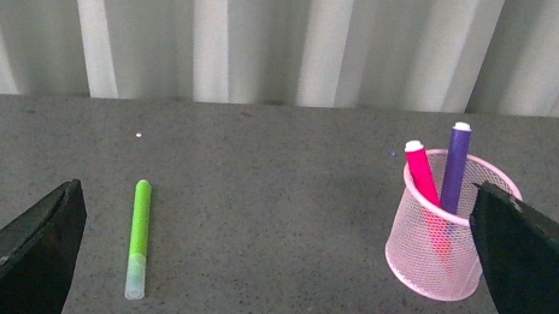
1. Estimate how much forward motion is left before the fingertips draw level with the purple pen. (Unit: centimeters) Digits only.
25.2
2. sideways move needed to align with the purple pen? (Unit: centimeters) Digits only. Use signs: + is right.
+18.3
